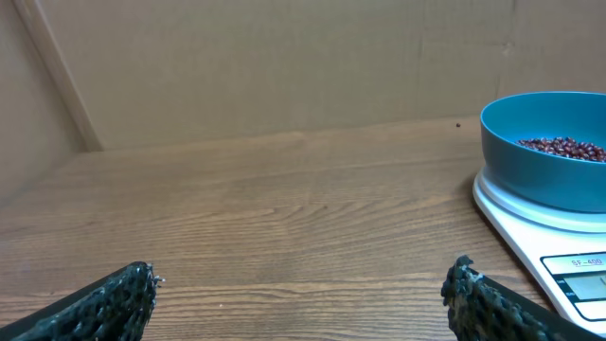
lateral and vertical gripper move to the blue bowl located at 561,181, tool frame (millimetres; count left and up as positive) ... [-215, -47]
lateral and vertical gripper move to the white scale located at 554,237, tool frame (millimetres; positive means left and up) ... [-226, -101]
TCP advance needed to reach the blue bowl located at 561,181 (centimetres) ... 15.5
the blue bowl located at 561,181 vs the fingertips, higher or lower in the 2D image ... higher
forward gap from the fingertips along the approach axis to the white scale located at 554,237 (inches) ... 5.9
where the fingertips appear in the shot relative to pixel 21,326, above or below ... above
